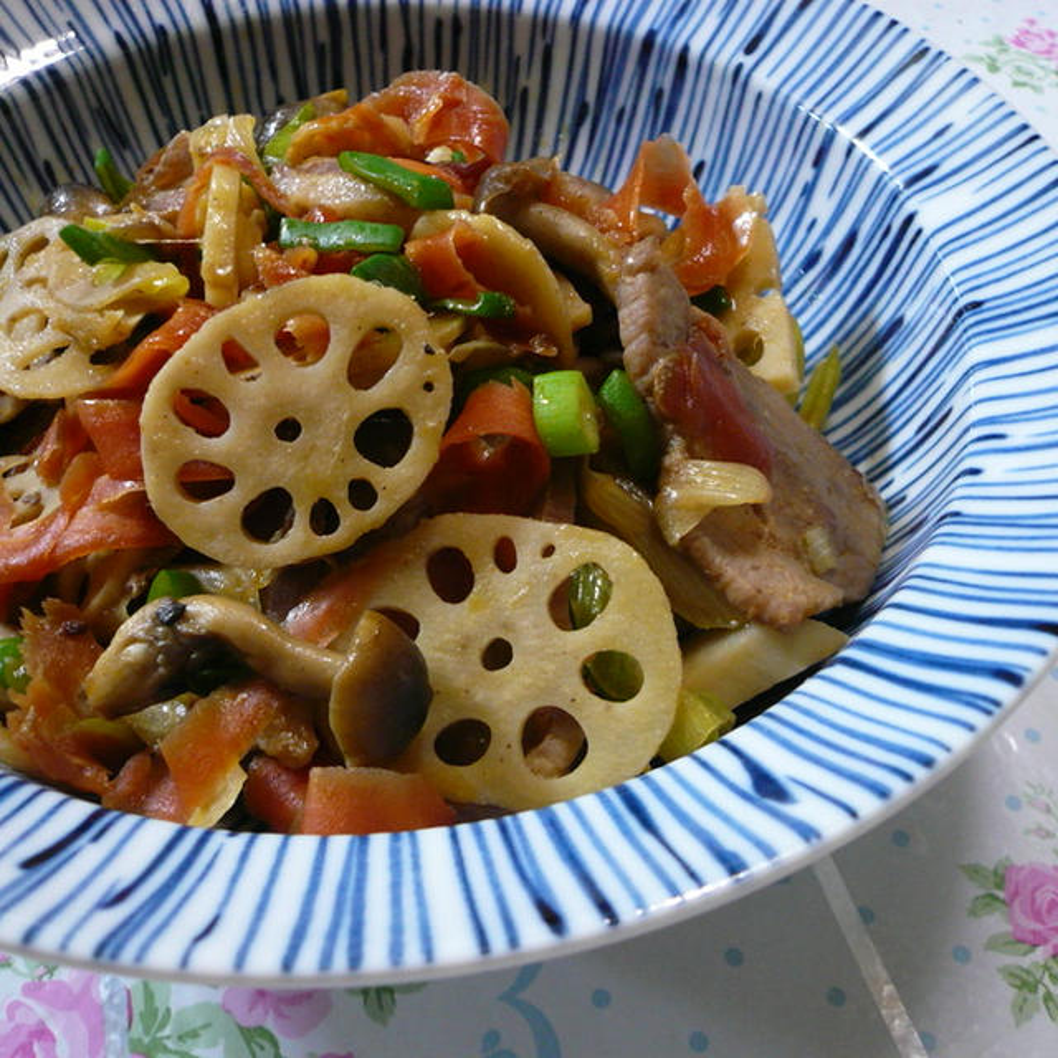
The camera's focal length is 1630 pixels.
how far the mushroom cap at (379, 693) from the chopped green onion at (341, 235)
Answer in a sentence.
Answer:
I'd say 80 millimeters.
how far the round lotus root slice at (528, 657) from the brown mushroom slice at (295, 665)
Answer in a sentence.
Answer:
I'd say 34 millimeters.
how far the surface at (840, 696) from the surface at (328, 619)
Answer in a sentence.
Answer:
I'd say 77 millimeters.
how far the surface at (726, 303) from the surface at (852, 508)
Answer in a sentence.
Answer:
I'd say 52 millimeters.
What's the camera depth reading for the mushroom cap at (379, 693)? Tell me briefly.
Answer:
229 millimeters or so.
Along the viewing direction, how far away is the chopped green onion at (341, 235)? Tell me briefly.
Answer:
About 266 millimeters from the camera.
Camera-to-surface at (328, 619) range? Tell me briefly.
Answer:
247 millimeters or so.
